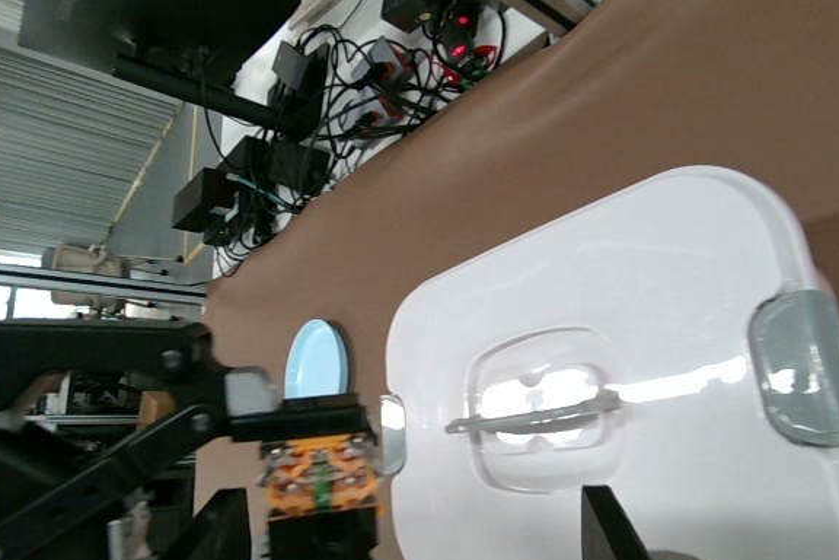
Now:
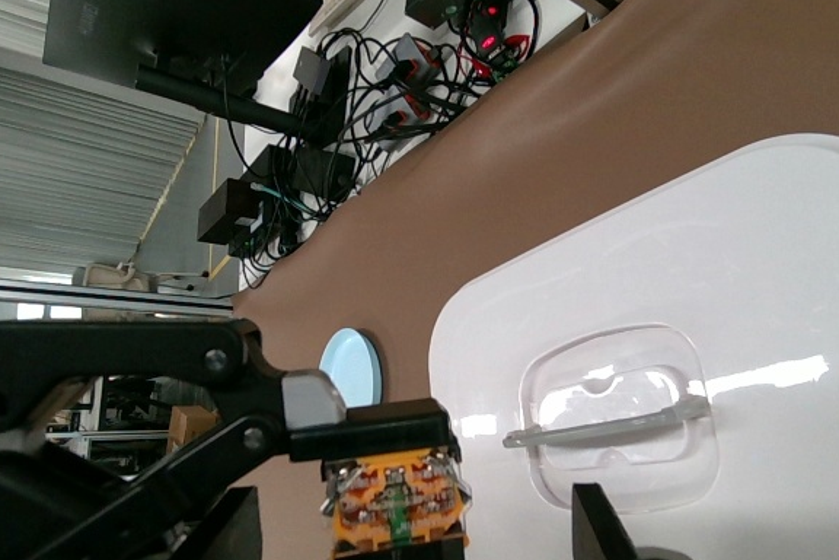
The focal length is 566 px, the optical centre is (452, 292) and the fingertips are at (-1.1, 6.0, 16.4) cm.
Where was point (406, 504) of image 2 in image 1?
[328, 479]
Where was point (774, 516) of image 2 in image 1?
[666, 497]
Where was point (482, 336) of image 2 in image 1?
[434, 331]
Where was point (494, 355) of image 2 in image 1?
[444, 349]
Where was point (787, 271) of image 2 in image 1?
[686, 285]
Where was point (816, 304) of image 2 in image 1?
[707, 313]
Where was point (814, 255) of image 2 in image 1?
[708, 272]
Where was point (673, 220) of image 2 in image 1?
[600, 235]
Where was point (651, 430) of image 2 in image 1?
[572, 420]
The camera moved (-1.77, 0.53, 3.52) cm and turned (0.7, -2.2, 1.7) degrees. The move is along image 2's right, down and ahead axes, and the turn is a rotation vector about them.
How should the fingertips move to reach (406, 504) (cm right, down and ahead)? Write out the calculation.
Match in image 1: (328, 479)
Lens distortion: small
Corrected for the turn = (328, 479) rotated by (-0.7, 2.2, -1.7) degrees = (356, 489)
Parallax in x = 356 - 406 = -50 px
Pixels from centre = 356 - 452 = -96 px
Depth = (focal length * move right - pixels from centre * move ahead) / parallax = (566 * (-1.77) - (-96) * 3.52) / (-50) = (-1001.82 - (-337.92)) / (-50) = -663.9 / (-50) = 13.3 cm
Right of the camera = (x - centre x) * depth / focal length = (406 - 452) * 13.3 / 566 = -1.1 cm
Down from the camera = (y - centre y) * depth / focal length = (504 - 292) * 13.3 / 566 = 5.0 cm
From the fingertips = (right, down, depth) - fingertips = (-1.1, 5.0, 13.3) - (-1.1, 6.0, 16.4) = (0.0, -1.0, -3.1) cm
Would the fingertips close on that exact spot? maybe
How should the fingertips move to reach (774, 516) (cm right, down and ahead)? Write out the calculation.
Match in image 1: (666, 497)
Lens distortion: small
Corrected for the turn = (666, 497) rotated by (-0.7, 2.2, -1.7) degrees = (699, 501)
Parallax in x = 699 - 774 = -75 px
Pixels from centre = 699 - 452 = 247 px
Depth = (focal length * move right - pixels from centre * move ahead) / parallax = (566 * (-1.77) - 247 * 3.52) / (-75) = (-1001.82 - 869.44) / (-75) = -1871.26 / (-75) = 25.0 cm
Right of the camera ≈ 14.5 cm
Down from the camera ≈ 10.0 cm
From the fingertips = (right, down, depth) - fingertips = (14.5, 10.0, 25.0) - (-1.1, 6.0, 16.4) = (15.6, 4.0, 8.6) cm
Would the fingertips close on that exact spot? no
